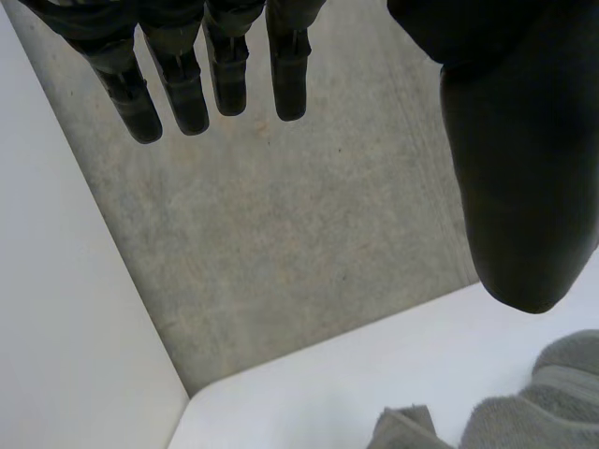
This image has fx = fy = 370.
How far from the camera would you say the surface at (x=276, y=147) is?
637 millimetres

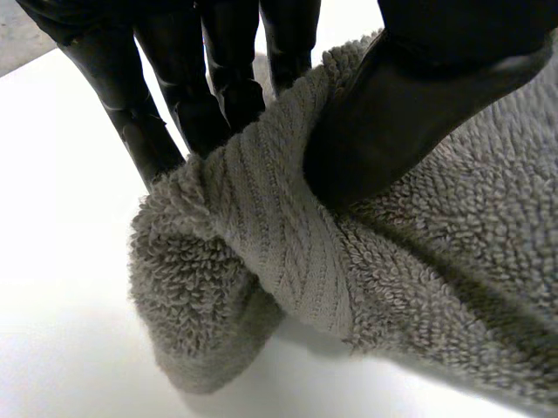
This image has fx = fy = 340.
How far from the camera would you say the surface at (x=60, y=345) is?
256 millimetres

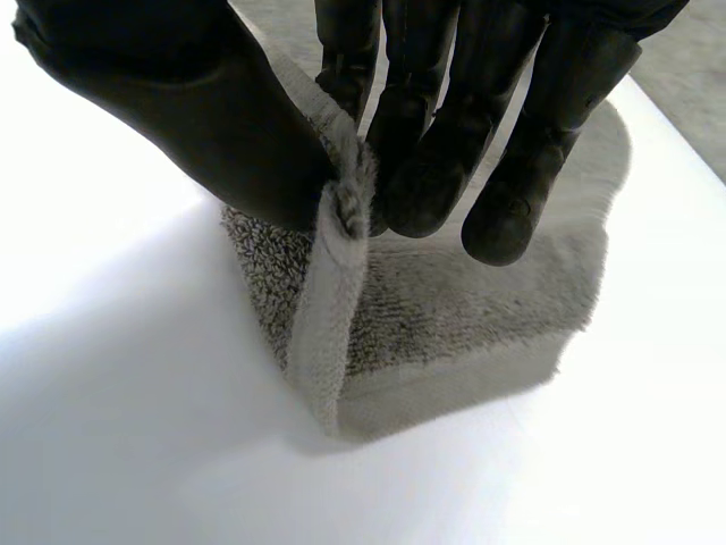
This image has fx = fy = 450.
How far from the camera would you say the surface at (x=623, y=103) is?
526 millimetres

